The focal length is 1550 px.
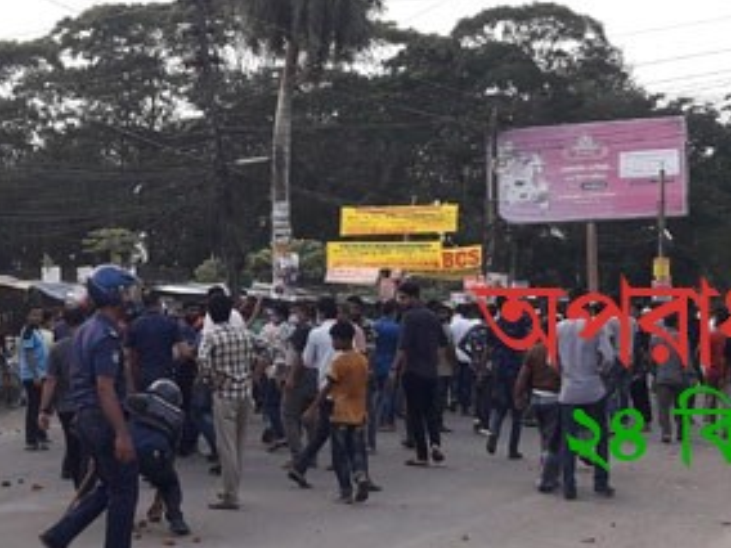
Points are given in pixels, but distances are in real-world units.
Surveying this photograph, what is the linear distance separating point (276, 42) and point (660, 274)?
52.1 feet

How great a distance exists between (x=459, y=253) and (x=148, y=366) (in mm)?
43200

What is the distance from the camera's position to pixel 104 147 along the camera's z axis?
61642mm

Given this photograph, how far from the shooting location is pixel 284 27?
4193 centimetres

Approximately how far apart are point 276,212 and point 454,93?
24443mm

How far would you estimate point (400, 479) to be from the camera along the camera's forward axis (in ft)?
51.2

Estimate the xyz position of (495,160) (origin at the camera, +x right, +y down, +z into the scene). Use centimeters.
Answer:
(432, -381, 5352)

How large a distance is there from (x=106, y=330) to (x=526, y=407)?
8614 mm

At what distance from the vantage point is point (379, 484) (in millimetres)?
15120

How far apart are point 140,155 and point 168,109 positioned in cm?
231

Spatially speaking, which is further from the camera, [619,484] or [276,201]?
[276,201]

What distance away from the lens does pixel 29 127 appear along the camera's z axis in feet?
202

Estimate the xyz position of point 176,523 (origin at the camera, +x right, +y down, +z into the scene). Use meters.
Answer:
(-1.41, 1.87, 11.51)

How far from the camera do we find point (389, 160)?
6340 cm

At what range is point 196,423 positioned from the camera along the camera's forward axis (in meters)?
16.2

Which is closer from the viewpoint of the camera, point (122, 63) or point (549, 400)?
point (549, 400)

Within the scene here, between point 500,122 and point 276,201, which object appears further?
point 500,122

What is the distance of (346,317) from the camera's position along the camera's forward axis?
14.3 m

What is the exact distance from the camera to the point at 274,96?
198 feet

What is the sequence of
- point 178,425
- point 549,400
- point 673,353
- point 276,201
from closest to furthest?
1. point 178,425
2. point 549,400
3. point 673,353
4. point 276,201

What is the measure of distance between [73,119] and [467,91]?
15968 mm

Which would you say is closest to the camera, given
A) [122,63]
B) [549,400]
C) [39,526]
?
[39,526]

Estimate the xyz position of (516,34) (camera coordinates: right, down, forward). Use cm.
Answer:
(616, -994, 6626)
